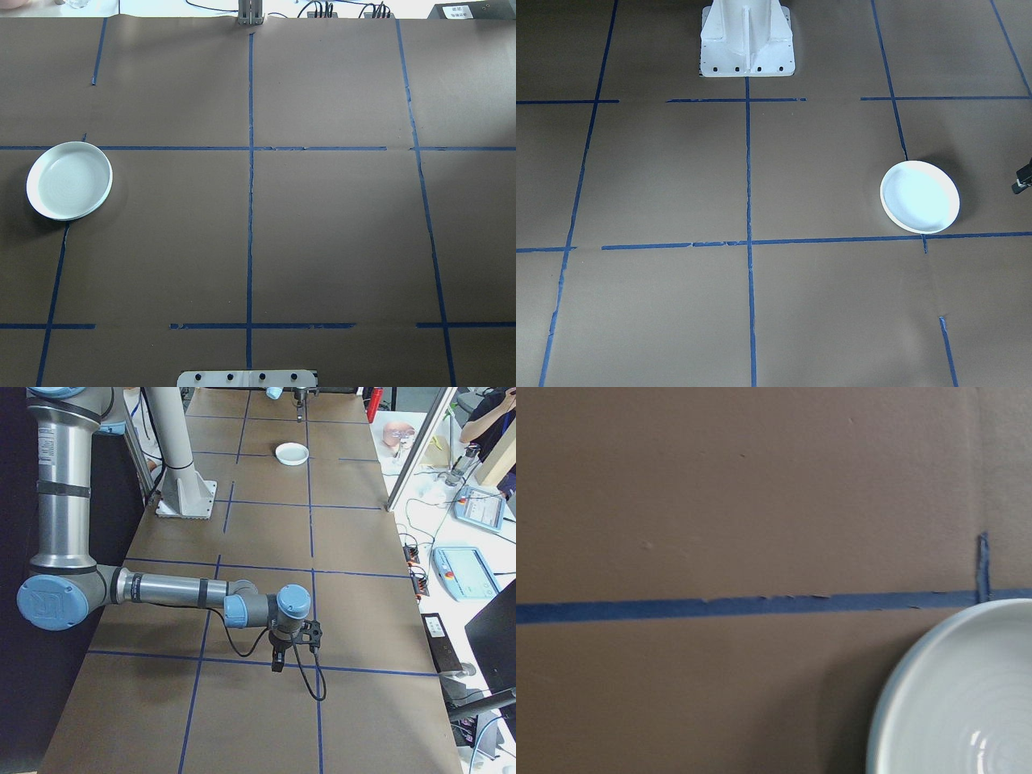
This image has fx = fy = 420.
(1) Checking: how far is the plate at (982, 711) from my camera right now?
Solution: I'd say 23.7 cm.
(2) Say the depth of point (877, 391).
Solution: Roughly 25.6 cm.
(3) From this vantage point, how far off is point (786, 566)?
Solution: Close to 24.2 cm.
